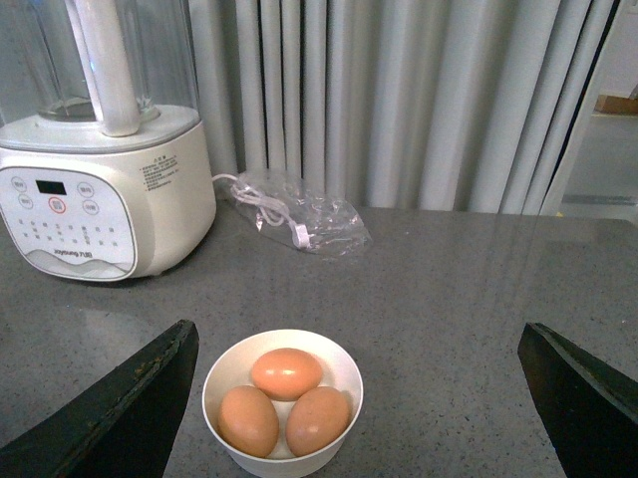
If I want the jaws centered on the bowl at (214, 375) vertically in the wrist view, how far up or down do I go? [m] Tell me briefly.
You need 0.170 m down.
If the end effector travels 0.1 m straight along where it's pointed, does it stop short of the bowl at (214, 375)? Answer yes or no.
yes
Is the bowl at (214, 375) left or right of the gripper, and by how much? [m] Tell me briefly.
Probably 0.089 m left.
